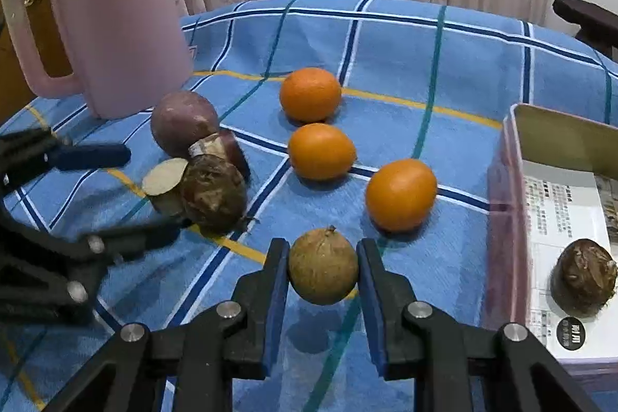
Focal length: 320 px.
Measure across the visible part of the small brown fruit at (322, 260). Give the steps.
Actual size ≈ 2.8 cm
Opposite edges: (317, 228), (330, 305)
Size in pixels = √((330 − 317)² + (305 − 228)²) = 78 px
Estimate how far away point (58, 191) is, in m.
0.211
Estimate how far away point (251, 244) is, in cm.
16.9
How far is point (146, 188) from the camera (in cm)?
17.1
